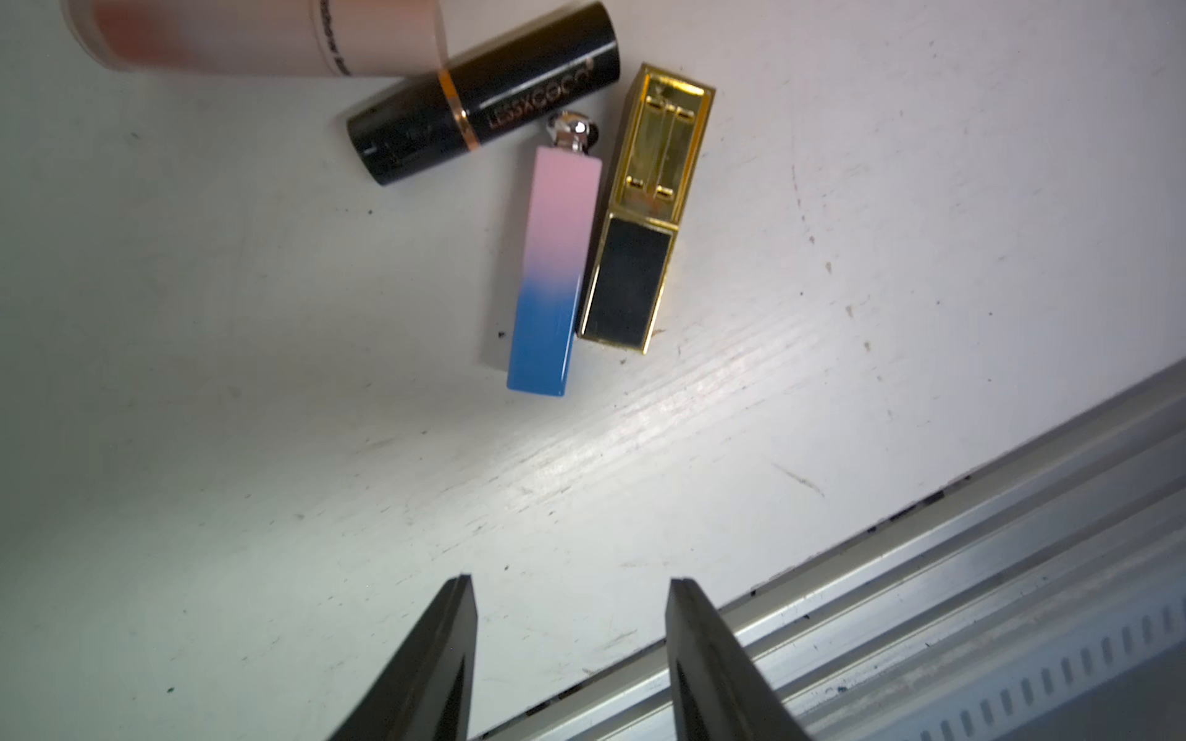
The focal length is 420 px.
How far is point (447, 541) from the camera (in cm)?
16.3
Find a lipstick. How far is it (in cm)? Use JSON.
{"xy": [479, 99], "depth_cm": 11.6}
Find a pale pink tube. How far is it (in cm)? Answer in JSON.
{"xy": [224, 37], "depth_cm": 11.0}
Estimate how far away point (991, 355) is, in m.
0.17
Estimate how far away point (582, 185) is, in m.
0.12
